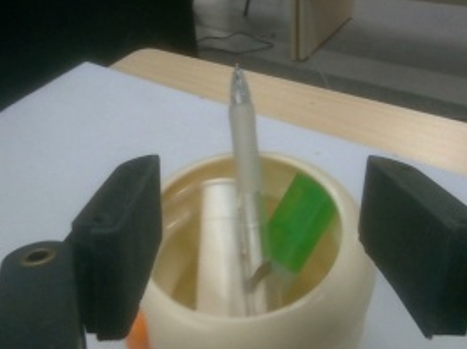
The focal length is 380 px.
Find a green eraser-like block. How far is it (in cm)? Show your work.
Pixel: (305, 208)
Edges: (275, 210), (319, 235)
Size in pixels = √((319 - 275)² + (235 - 210)²) = 51 px
True size ≈ 2.3 cm
Distance from the camera = focal length × true size / size in pixels = 380 × 2.3 / 51 = 17.1 cm
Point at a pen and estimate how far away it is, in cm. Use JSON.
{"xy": [251, 210], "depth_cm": 16.3}
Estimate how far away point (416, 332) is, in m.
0.20
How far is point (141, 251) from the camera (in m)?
0.08
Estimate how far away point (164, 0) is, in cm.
108.6
